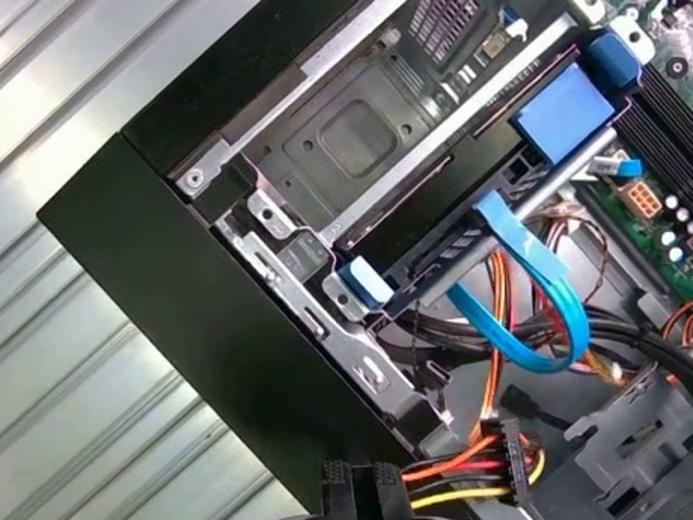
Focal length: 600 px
**Give the 3D distance separating the point at (175, 118) and the point at (422, 116). Reply in plain English.**
Around 198mm, point to point.

**Tell me if the point at (422, 116) is beyond 600mm from the camera.**
no

**Estimate the camera's range to the point at (288, 496). Reply in plain English.**
It's 351mm away.

**Is distance camera to the point at (633, 281) smaller than 640mm?**
yes

**I need the actual distance from the point at (422, 345) to the point at (633, 281), not the on-screen one. Reply in plain English.**
About 144mm.

**How far away from the viewer does the point at (422, 345) sit? Reply in plain English.**
It's 286mm away.

**camera to the point at (428, 205) distance pls
Reply in plain English.**
That's 194mm.

